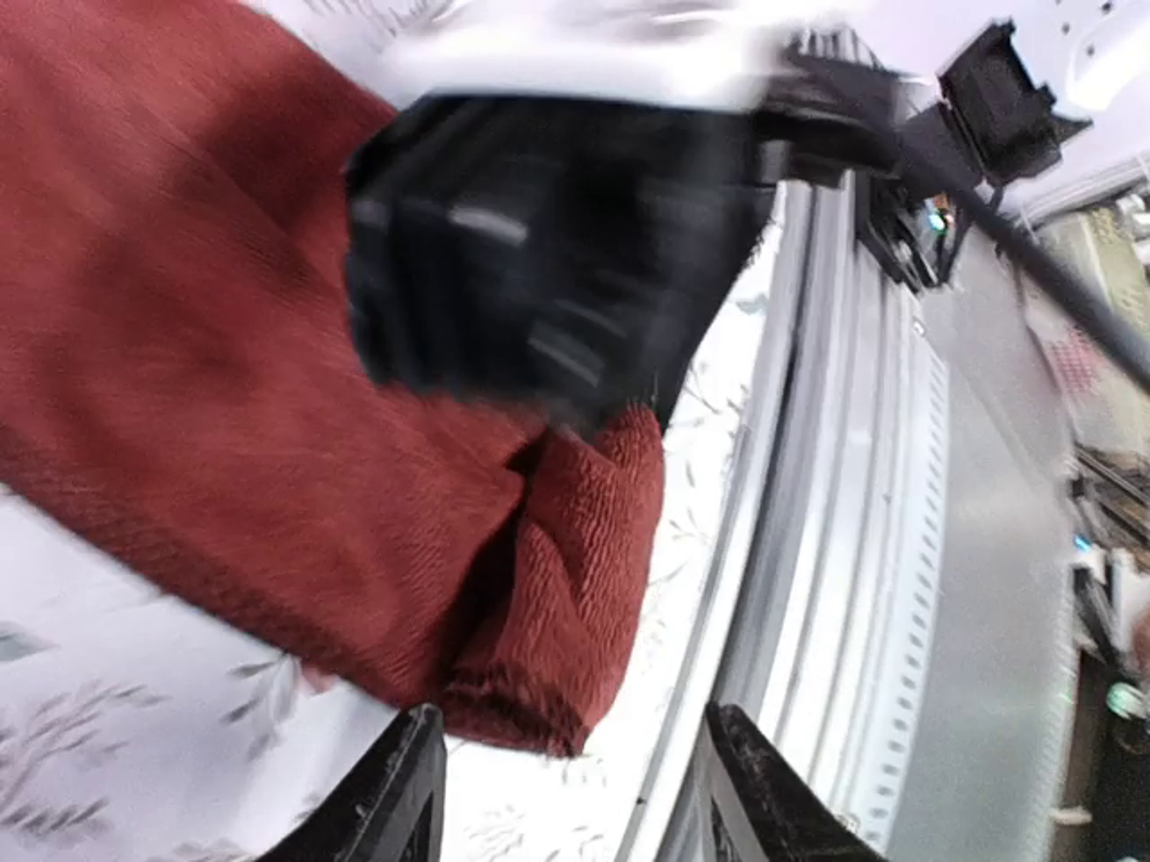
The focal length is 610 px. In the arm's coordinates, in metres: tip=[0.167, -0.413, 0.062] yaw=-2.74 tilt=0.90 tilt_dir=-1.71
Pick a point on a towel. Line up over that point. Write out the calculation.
Towel: at (444, 552)
Spot straight below the gripper: (514, 713)
Gap right in the picture ≈ -0.007 m
Gap up in the picture ≈ 0.033 m
Picture right, in the arm's axes = (cos(yaw), sin(yaw)) = (cos(-2.74), sin(-2.74)) = (-0.920, -0.391)
Picture up, in the arm's axes = (-sin(yaw), cos(yaw)) = (0.391, -0.920)
Move = gap right × picture right + gap up × picture up = -0.007 × (-0.920, -0.391) + 0.033 × (0.391, -0.920) = (0.019, -0.028) m
Target = tip + move = (0.167, -0.413) + (0.019, -0.028) = (0.186, -0.441) m
Length of the move = √(0.019² + (-0.028)²) = 0.034 m
Already lined up (within 0.02 m)? 0.034 ≥ 0.02, so no
